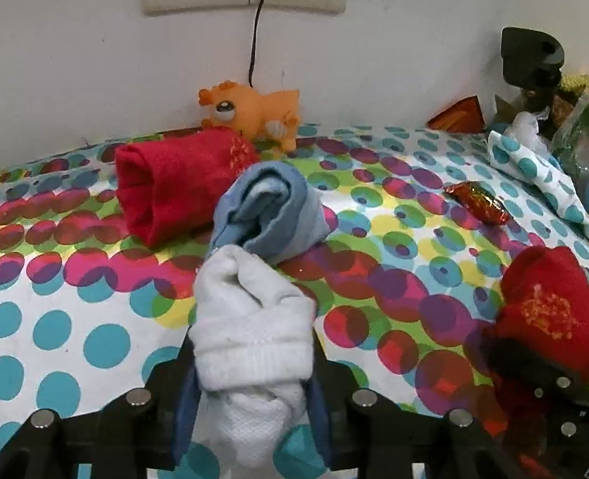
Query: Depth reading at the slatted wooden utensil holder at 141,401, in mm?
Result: not in the image
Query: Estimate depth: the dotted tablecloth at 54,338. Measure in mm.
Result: roughly 122 mm
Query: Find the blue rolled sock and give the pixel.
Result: 267,215
